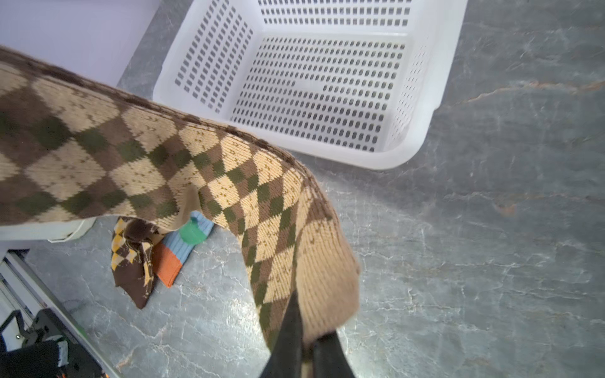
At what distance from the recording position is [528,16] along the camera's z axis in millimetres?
275

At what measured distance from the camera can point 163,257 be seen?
1.122ft

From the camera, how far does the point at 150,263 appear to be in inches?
12.80

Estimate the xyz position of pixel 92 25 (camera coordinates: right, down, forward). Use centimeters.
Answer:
(-49.3, -34.3, 49.1)

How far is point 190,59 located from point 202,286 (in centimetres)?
31.8

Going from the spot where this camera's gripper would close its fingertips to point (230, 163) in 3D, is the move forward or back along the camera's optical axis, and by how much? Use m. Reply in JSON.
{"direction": "forward", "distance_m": 0.039}

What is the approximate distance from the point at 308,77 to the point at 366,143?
14.5cm

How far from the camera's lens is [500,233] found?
0.229 m

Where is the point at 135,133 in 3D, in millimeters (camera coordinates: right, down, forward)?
(-105, -29, 131)

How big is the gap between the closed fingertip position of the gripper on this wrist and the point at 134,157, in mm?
133

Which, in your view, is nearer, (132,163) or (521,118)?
(132,163)

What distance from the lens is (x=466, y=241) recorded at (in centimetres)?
23.6

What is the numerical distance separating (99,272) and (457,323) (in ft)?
1.835

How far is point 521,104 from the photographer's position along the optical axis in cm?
25.2

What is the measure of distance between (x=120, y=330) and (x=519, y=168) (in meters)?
0.597

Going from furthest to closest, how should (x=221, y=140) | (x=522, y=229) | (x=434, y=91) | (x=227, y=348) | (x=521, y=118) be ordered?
(x=227, y=348) > (x=521, y=118) > (x=522, y=229) > (x=434, y=91) > (x=221, y=140)

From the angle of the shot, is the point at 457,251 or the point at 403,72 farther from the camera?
the point at 403,72

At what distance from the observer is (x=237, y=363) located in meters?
0.276

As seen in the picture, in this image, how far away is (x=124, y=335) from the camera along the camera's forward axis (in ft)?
1.109

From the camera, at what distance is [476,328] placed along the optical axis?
21.6cm

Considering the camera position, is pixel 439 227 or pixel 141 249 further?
pixel 141 249

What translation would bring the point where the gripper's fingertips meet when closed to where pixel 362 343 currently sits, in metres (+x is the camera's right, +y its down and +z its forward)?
(0.066, 0.119, 0.145)

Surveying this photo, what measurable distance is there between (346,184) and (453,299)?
0.544ft

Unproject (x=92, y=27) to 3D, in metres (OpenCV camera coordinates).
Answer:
(-0.492, -0.339, 0.492)

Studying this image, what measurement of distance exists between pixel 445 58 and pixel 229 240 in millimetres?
329

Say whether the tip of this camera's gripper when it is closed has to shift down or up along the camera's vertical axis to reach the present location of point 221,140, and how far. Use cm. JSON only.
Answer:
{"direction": "up", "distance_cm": 7.5}

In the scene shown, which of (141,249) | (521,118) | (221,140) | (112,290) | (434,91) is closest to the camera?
(221,140)
